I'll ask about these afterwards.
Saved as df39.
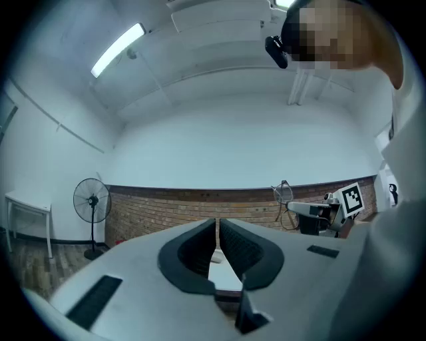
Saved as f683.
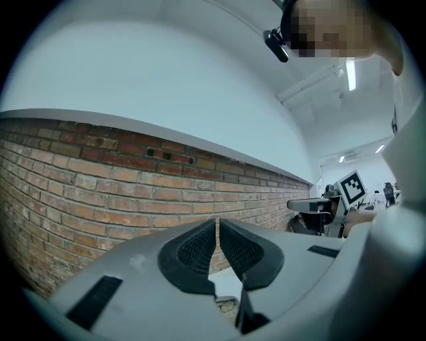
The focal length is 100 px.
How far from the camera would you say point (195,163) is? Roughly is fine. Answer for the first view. The depth is 4 ft.
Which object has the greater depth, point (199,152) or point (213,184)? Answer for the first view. It's point (199,152).
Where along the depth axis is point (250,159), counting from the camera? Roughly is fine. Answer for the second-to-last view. Approximately 4 ft.
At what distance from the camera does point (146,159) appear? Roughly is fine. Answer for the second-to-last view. Maybe 5 ft.
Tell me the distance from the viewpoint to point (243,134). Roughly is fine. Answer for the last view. Its depth is about 2 ft.
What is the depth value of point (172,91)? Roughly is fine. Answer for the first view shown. Its depth is about 5 ft.
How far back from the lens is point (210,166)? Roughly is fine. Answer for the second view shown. About 2 ft.
